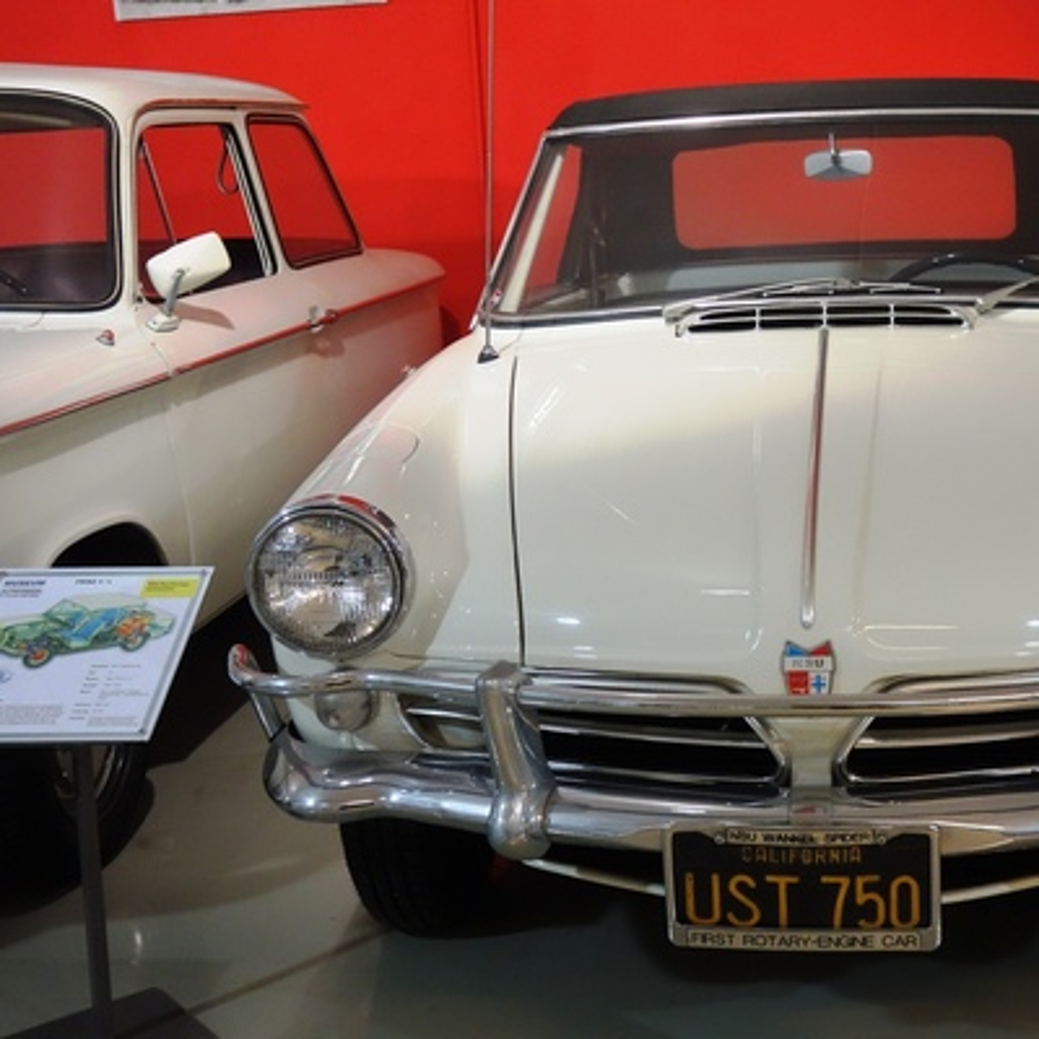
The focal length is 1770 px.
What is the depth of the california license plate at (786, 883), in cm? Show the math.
Edge pixels: (664, 888), (940, 891)
Real size ≈ 31.9 cm
Apparent size = sqrt((940 - 664)^2 + (891 - 888)^2) = 276 px
Distance = focal length * real size / apparent size = 1770 * 31.9 / 276 = 204.6 cm
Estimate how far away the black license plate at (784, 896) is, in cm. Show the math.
Edge pixels: (664, 887), (940, 887)
Real size ≈ 32.0 cm
Apparent size = 940 - 664 = 276 px
Distance = focal length * real size / apparent size = 1770 * 32.0 / 276 = 205.2 cm
